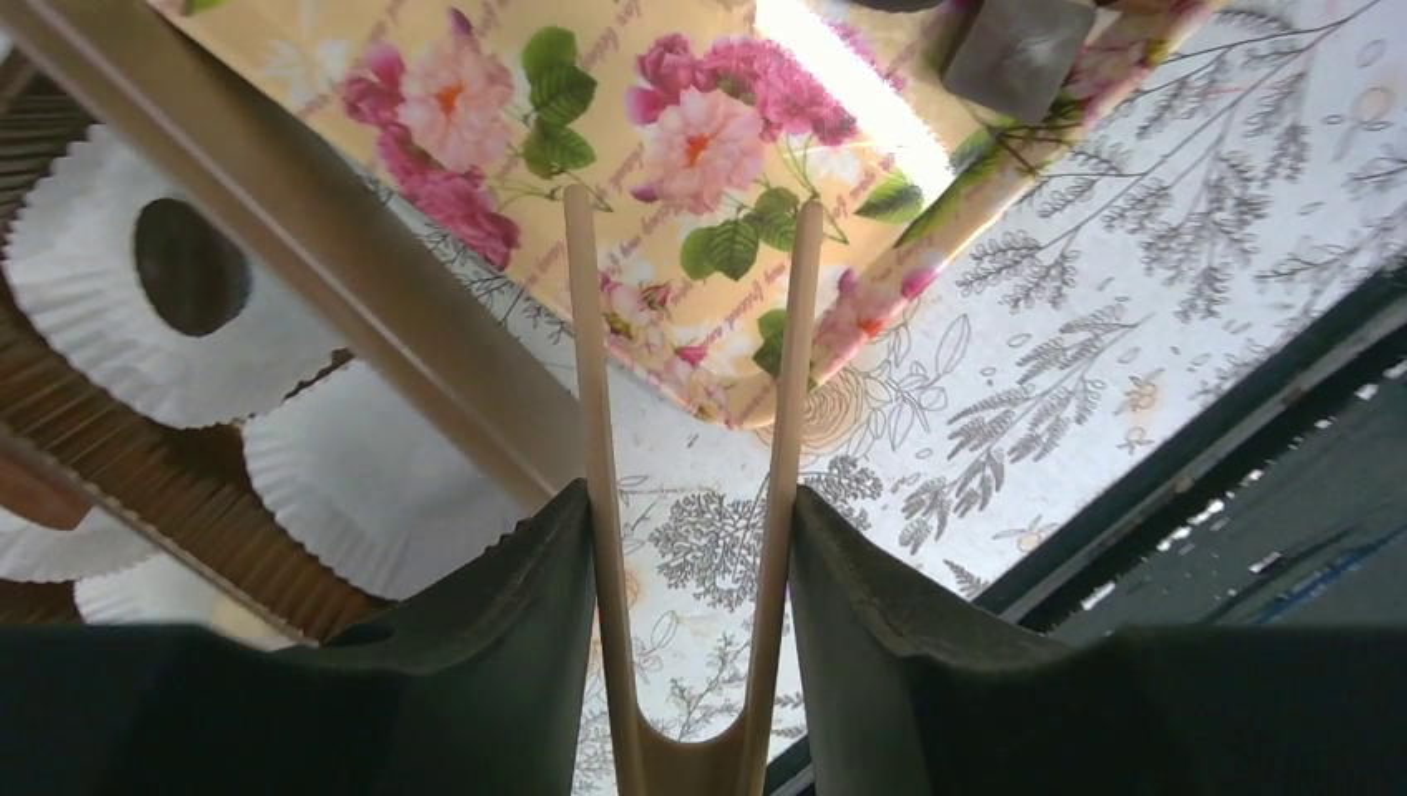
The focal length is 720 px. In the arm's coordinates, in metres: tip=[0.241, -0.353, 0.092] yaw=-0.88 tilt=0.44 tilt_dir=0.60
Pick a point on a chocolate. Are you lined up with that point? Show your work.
Chocolate: at (193, 266)
Spot straight below the gripper: (689, 364)
Error right in the image ≈ -0.134 m
Error up in the image ≈ 0.034 m
Image right, in the arm's axes = (cos(yaw), sin(yaw)) = (cos(-0.88), sin(-0.88)) = (0.637, -0.771)
Image up, in the arm's axes = (-sin(yaw), cos(yaw)) = (0.771, 0.637)
Move = error right × image right + error up × image up = -0.134 × (0.637, -0.771) + 0.034 × (0.771, 0.637) = (-0.059, 0.125) m
Goal = tip + move = (0.241, -0.353) + (-0.059, 0.125) = (0.182, -0.228) m
Length of the move = √((-0.059)² + 0.125²) = 0.138 m
Lined up (within 0.02 m)? 0.138 ≥ 0.02, so no
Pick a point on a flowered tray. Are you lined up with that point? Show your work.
Flowered tray: at (720, 108)
Spot straight below the gripper: (689, 364)
Error right in the image ≈ 0.008 m
Error up in the image ≈ 0.073 m
Image right, in the arm's axes = (cos(yaw), sin(yaw)) = (cos(-0.88), sin(-0.88)) = (0.637, -0.771)
Image up, in the arm's axes = (-sin(yaw), cos(yaw)) = (0.771, 0.637)
Move = error right × image right + error up × image up = 0.008 × (0.637, -0.771) + 0.073 × (0.771, 0.637) = (0.061, 0.040) m
Goal = tip + move = (0.241, -0.353) + (0.061, 0.040) = (0.302, -0.313) m
Length of the move = √(0.061² + 0.040²) = 0.073 m
Lined up (within 0.02 m)? 0.073 ≥ 0.02, so no
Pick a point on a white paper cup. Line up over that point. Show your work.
White paper cup: at (374, 490)
Spot straight below the gripper: (689, 364)
Error right in the image ≈ -0.107 m
Error up in the image ≈ -0.046 m
Image right, in the arm's axes = (cos(yaw), sin(yaw)) = (cos(-0.88), sin(-0.88)) = (0.637, -0.771)
Image up, in the arm's axes = (-sin(yaw), cos(yaw)) = (0.771, 0.637)
Move = error right × image right + error up × image up = -0.107 × (0.637, -0.771) + (-0.046) × (0.771, 0.637) = (-0.104, 0.053) m
Goal = tip + move = (0.241, -0.353) + (-0.104, 0.053) = (0.137, -0.300) m
Length of the move = √((-0.104)² + 0.053²) = 0.117 m
Lined up before moving (within 0.02 m)? 0.117 ≥ 0.02, so no
